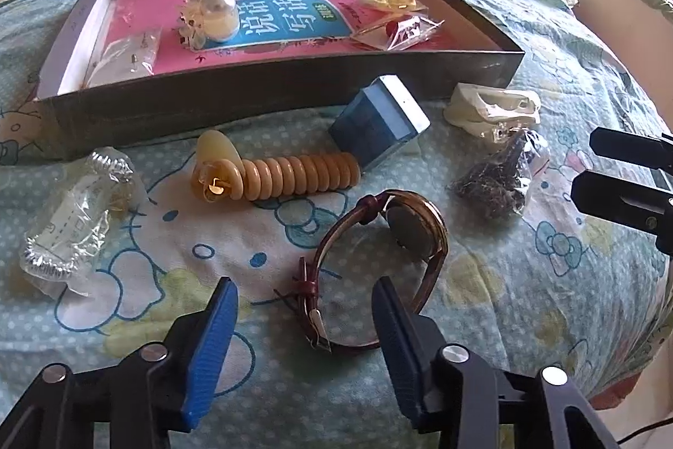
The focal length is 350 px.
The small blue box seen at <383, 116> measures 3.0 cm across.
